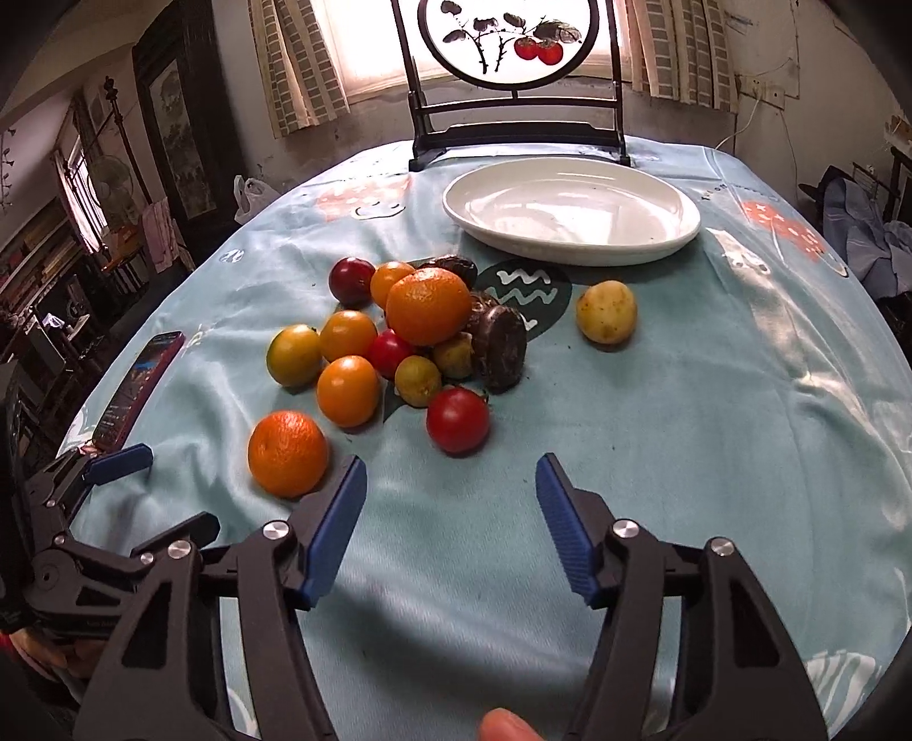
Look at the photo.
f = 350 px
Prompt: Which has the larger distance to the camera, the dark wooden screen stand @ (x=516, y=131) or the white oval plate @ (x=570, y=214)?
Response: the dark wooden screen stand

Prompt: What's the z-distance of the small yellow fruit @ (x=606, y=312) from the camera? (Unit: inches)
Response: 7.2 inches

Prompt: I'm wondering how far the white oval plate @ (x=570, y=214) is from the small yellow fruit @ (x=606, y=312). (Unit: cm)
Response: 18.7 centimeters

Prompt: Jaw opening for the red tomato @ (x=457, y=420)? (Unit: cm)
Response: 3.0 centimeters

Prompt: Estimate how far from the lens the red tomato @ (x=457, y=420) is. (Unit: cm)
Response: 15.8 centimeters

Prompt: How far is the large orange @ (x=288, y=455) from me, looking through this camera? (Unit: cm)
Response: 15.0 centimeters

